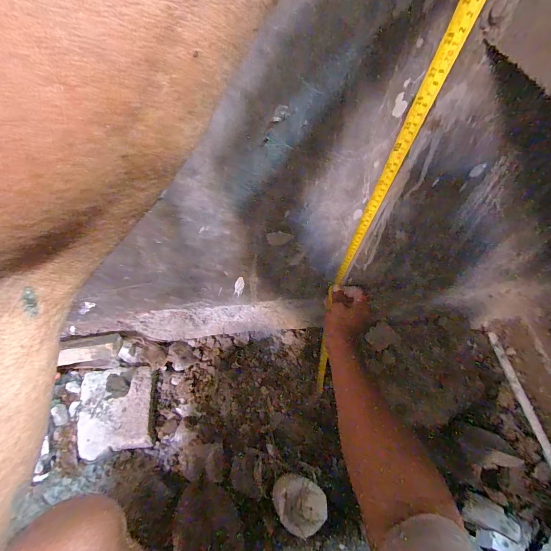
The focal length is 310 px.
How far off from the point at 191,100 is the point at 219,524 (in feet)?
2.677

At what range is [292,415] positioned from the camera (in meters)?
0.783

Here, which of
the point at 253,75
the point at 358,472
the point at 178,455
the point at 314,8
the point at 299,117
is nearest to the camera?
the point at 314,8

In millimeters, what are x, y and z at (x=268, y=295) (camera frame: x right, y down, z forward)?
(-14, 40, 614)

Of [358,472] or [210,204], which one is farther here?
[358,472]

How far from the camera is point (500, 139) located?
346 millimetres

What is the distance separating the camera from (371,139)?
1.092 ft

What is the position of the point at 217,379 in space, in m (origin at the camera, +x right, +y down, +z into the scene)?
(-0.145, 0.259, 0.760)

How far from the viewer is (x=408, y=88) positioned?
11.29 inches

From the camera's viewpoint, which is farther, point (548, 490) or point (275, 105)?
point (548, 490)

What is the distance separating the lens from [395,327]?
80.3cm

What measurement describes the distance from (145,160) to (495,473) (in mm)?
1086

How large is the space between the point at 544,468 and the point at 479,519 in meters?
0.226

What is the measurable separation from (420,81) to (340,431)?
785 mm

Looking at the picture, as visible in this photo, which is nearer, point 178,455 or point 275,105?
point 275,105

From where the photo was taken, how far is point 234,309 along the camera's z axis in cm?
66.8

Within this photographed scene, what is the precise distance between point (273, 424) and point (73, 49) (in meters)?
0.812

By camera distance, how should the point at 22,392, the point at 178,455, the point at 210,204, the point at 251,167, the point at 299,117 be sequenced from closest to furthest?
the point at 22,392 → the point at 299,117 → the point at 251,167 → the point at 210,204 → the point at 178,455

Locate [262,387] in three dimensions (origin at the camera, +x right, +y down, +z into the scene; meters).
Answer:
(-0.034, 0.287, 0.785)

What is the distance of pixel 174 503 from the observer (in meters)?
0.654

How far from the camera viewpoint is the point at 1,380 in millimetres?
97

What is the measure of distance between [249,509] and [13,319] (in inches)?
30.51

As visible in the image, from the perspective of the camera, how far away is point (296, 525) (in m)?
0.552
